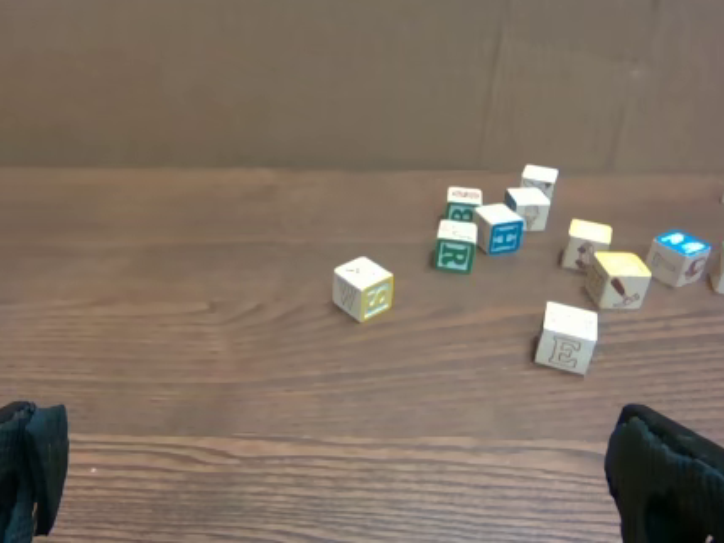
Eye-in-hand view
forward distance from the fingertips along the tool axis to the cream cube at pixel column 589, row 233 - 32.0 cm
lateral move to align with the cream cube at pixel column 589, row 233 - Right: 21.7 cm
the butterfly cube at pixel column 679, row 253 camera range - 40.9 cm
gripper approach offset of the white printed cube at pixel column 360, row 279 - 25.9 cm
the butterfly cube at pixel column 679, row 253 left or right of hand - Right
